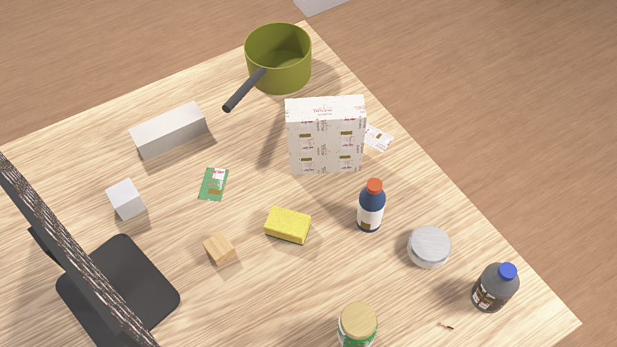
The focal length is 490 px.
Roughly how much farther back than the box at <326, 133> is the pot at <275, 54>?
1. 737 mm
2. 336 mm
=> 2.
Depth reading at the jar at <357, 325>?
1. 1475 mm
2. 828 mm
=> 2.
How far does the camera sit from the block at <219, 248>?
1. 1996 mm
2. 991 mm
=> 2.
What distance separates the spot at <395, 272> from the camera?
1. 1505 mm
2. 986 mm
3. 646 mm
4. 2297 mm
=> 2.
What distance separates the spot at <309, 89> from the pot at <275, 54>?
1. 77 mm
2. 158 mm
=> 2.
Estimate, in the real 3D scene, the distance from the box at <326, 133> to the block at <219, 248>.
1. 316 mm
2. 622 mm
=> 1.
what is the distance from camera to the spot at <490, 206> minus the distance to the spot at <318, 175>
1. 804 mm
2. 558 mm
=> 1.
